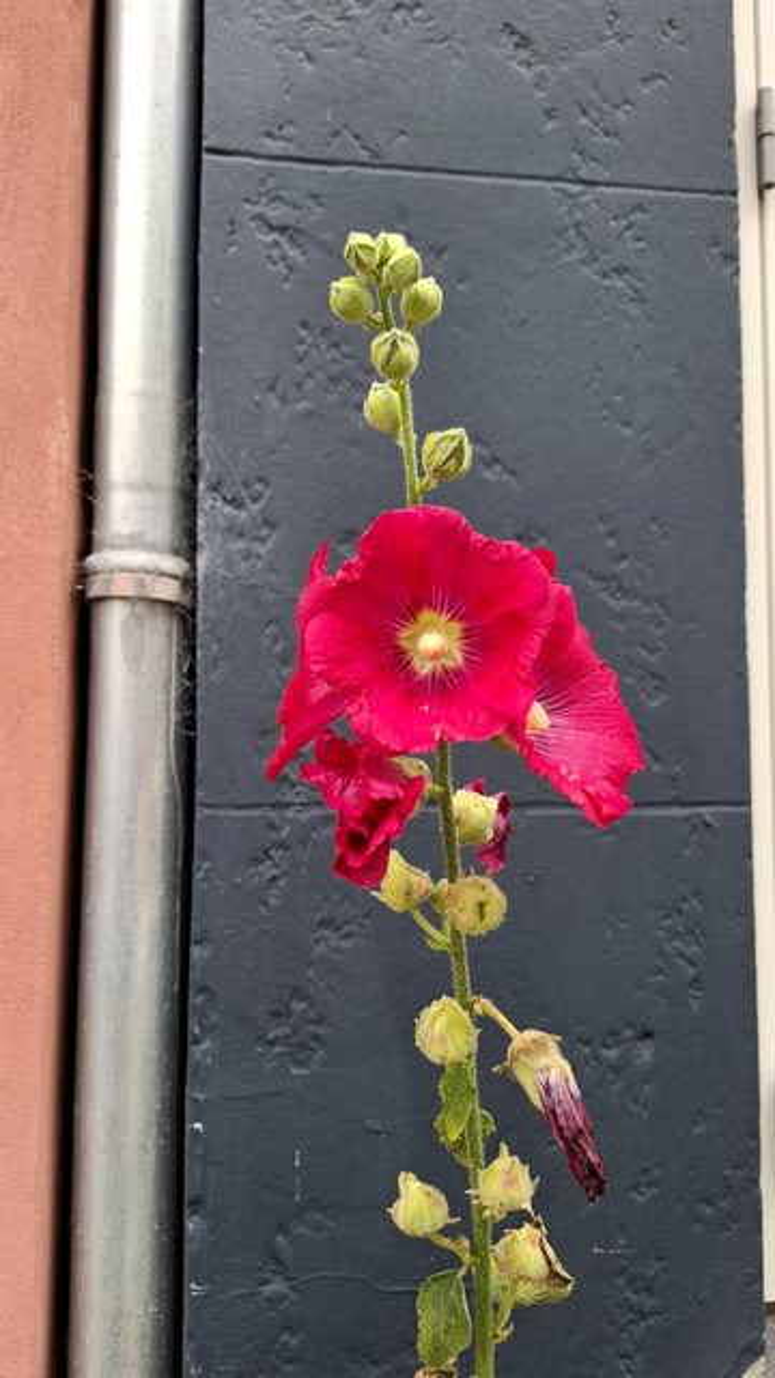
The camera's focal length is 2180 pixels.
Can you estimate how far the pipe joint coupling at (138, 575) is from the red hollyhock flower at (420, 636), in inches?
21.2in
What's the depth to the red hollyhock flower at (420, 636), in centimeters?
108.4cm
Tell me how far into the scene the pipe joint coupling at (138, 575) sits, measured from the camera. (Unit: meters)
1.583m
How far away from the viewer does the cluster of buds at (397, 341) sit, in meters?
1.136m
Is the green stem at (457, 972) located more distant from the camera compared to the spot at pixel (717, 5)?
no
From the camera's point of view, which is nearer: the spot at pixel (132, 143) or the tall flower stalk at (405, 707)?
the tall flower stalk at (405, 707)
